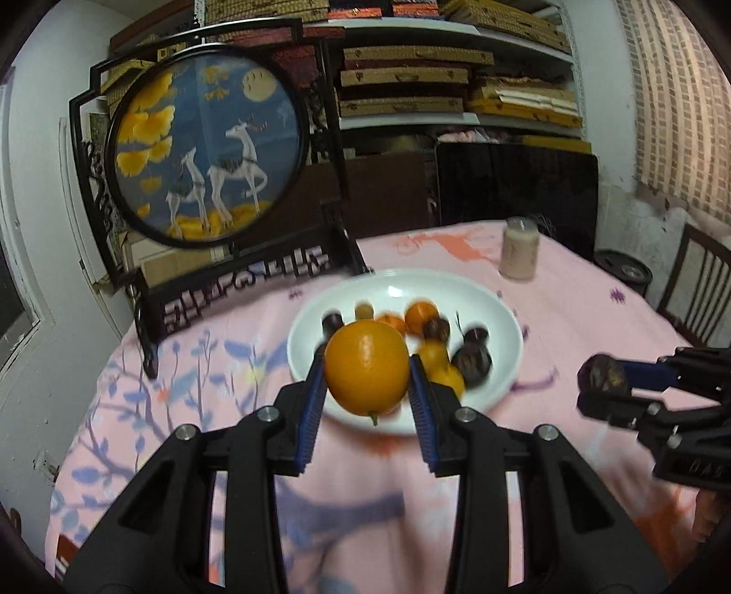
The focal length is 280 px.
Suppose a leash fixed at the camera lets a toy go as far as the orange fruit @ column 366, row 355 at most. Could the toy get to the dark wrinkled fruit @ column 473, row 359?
No.
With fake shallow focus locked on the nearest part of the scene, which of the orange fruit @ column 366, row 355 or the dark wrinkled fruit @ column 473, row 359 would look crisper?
The orange fruit.
